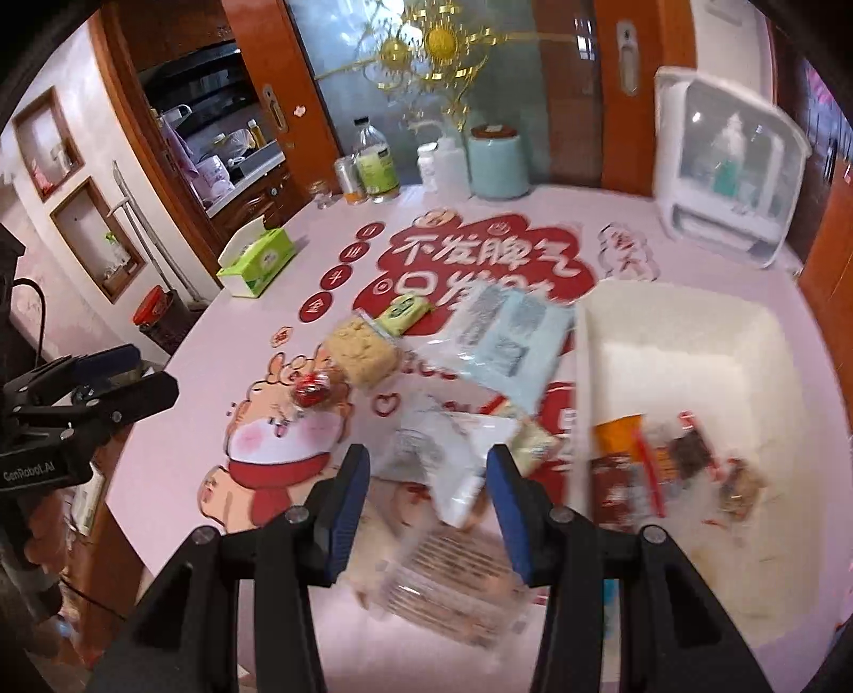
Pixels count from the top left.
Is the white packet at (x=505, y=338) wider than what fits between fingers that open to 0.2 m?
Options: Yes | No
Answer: No
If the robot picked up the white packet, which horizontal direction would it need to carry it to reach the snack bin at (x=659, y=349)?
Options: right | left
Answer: right
